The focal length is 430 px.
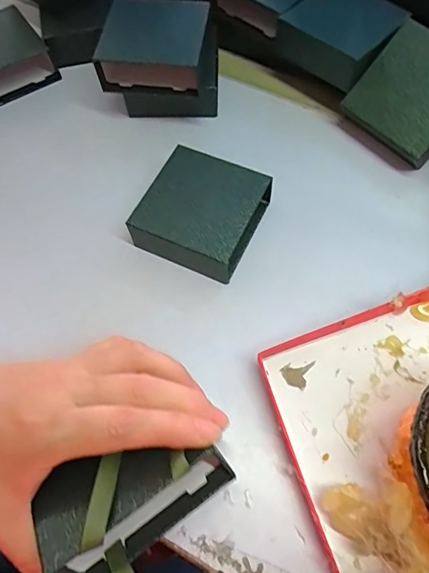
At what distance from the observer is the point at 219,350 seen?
1.119 ft

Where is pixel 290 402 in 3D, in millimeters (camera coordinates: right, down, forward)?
(55, 83, 308)

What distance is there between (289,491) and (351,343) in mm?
112

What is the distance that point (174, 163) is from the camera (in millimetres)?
365

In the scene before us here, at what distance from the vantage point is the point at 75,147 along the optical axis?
0.429 metres

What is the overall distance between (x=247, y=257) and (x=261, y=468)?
16.6 centimetres

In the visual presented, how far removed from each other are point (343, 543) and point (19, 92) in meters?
0.493

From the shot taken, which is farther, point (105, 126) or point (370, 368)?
point (105, 126)

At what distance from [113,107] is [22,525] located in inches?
14.01

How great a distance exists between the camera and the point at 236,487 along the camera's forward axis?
29.0 centimetres

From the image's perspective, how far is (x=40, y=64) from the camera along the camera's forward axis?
1.458 ft

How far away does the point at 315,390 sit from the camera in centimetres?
31.0

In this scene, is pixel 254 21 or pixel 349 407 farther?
pixel 254 21

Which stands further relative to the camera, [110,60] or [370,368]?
[110,60]

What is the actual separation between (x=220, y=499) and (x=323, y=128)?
342mm

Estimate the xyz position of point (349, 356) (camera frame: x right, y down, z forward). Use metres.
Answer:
(0.100, 0.052, 0.317)

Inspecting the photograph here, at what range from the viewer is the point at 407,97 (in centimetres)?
37.3

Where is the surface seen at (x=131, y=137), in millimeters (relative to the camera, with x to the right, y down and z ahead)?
(-84, -152, 438)

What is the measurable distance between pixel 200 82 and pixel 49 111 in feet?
0.546

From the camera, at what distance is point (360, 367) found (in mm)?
313

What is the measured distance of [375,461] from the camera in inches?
11.41

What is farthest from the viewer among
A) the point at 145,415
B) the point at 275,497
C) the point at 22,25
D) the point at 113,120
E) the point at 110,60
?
the point at 22,25

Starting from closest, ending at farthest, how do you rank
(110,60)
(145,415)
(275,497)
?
(145,415), (275,497), (110,60)
